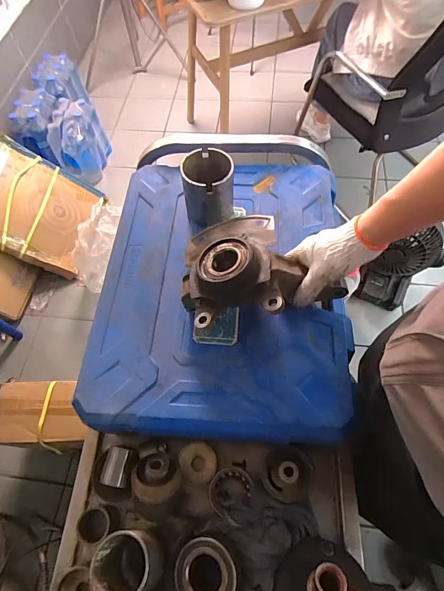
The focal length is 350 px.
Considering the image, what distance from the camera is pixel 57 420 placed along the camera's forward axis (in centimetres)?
104.5

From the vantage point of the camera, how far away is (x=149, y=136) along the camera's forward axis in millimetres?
2306

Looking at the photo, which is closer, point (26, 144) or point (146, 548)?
point (146, 548)

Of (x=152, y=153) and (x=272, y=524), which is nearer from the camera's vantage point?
(x=272, y=524)

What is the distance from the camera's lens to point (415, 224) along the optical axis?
393 millimetres

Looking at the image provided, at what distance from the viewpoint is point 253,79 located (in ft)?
8.077

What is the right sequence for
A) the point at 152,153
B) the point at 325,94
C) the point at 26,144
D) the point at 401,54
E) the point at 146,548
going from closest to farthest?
the point at 146,548 < the point at 152,153 < the point at 401,54 < the point at 325,94 < the point at 26,144

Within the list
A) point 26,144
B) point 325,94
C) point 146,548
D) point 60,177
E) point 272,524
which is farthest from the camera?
point 26,144

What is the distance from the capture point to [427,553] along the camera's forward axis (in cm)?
48.6

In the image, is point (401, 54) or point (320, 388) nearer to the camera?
point (320, 388)

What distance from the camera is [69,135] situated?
1.825 meters

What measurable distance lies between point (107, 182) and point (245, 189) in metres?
1.535

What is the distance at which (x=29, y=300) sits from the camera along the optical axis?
5.228 ft

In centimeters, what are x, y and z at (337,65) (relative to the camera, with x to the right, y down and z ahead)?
(47.6, -95.4, 145.2)

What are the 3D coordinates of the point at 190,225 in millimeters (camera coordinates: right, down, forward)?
(-59, -129, 647)

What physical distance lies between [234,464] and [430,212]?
0.463 meters

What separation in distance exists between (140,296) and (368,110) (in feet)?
4.366

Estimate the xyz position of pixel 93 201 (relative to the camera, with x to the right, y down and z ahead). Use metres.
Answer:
(-0.689, -0.508, 1.888)

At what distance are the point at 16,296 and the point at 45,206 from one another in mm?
446

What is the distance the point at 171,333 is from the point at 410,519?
44.6 centimetres

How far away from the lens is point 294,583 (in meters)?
0.450

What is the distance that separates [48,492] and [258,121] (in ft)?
6.980

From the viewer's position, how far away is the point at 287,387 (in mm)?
493
